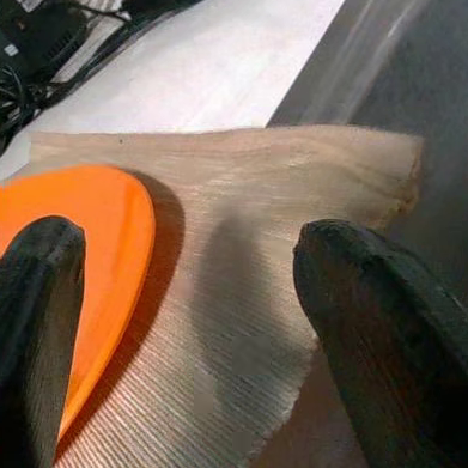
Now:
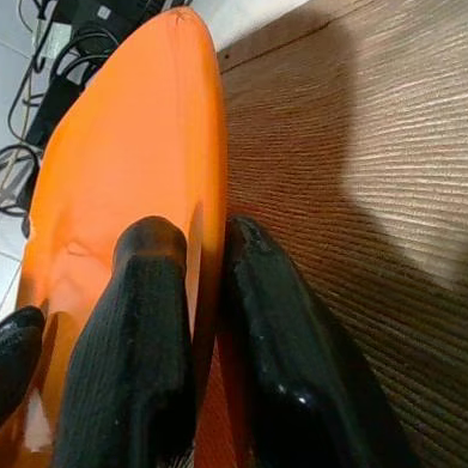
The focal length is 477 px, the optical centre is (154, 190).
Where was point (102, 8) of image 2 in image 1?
[10, 46]
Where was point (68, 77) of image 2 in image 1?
out of view
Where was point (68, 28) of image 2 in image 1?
out of view
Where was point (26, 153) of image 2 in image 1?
out of view
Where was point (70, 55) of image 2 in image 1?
out of view
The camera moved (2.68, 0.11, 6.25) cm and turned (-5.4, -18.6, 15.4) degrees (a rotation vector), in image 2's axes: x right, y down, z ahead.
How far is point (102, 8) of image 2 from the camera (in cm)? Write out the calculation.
Match in image 1: (10, 46)
Lens distortion: small
With the camera's turn undone = (10, 46) rotated by (5.4, 18.6, -15.4) degrees = (128, 28)
Shift in x = 128 - 102 = 26 px
Pixels from centre = 128 - 154 = -26 px
Depth = (focal length * move right - pixels from centre * move ahead) / shift = (477 * 2.68 - (-26) * 6.25) / 26 = (1278.36 - (-162.5)) / 26 = 1440.86 / 26 = 55.4 cm
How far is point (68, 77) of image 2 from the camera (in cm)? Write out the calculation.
Match in image 1: out of view, so can't triangulate
Depth ≈ 53.1 cm
